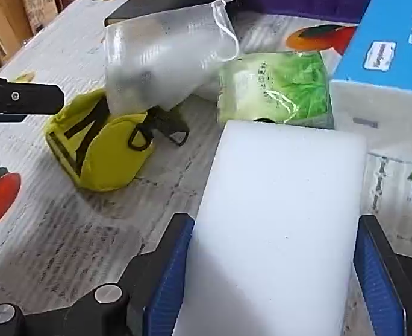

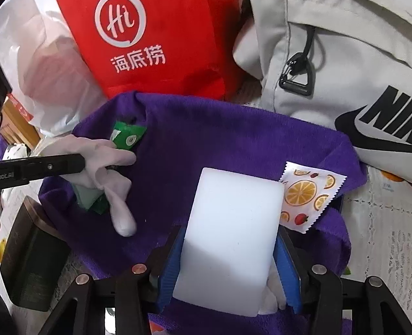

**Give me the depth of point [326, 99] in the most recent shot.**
about 14.1 centimetres

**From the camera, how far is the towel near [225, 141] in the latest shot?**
about 21.8 centimetres

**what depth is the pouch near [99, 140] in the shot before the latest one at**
about 24.8 centimetres

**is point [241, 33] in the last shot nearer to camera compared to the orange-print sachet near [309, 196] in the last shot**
no

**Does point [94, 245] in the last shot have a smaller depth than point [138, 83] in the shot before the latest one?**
yes

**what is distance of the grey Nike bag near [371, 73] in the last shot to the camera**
about 10.2 centimetres

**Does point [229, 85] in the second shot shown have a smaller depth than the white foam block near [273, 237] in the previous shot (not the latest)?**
no

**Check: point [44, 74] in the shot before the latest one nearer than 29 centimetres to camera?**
no

